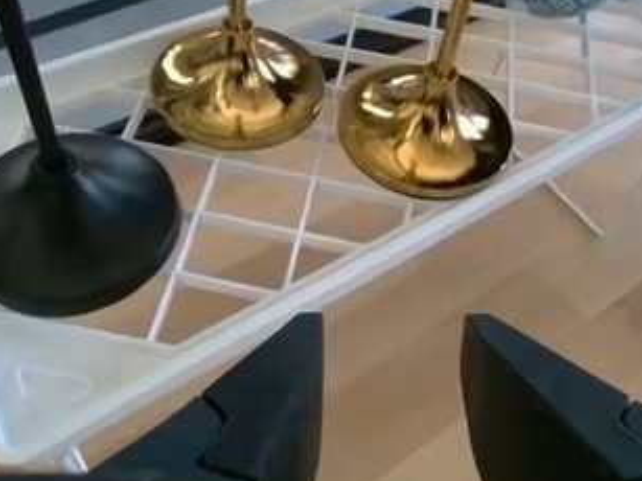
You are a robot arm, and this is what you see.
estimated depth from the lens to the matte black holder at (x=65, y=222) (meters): 0.199
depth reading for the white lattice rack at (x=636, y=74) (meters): 0.291
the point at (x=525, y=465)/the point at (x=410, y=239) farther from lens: point at (x=410, y=239)
